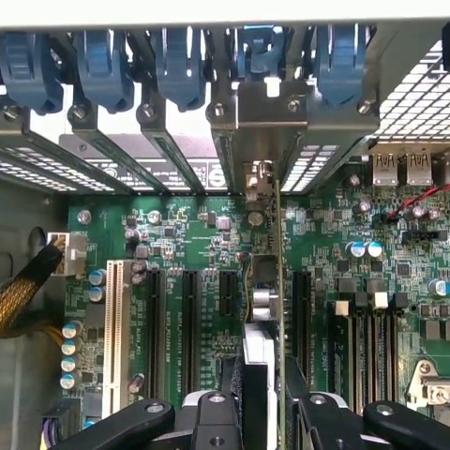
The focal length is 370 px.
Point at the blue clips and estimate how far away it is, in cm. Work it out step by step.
Location: (110, 66)
Endpoints: (80, 75), (126, 66)
Size in pixels = √((126 − 80)² + (75 − 66)²) = 47 px
Physical size ≈ 1.2 cm
Distance = focal length × physical size / size in pixels = 370 × 1.2 / 47 = 9.4 cm
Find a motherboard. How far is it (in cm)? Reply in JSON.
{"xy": [399, 263], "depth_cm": 20.6}
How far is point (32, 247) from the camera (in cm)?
19.6
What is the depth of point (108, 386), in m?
0.197
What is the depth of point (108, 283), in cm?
20.2
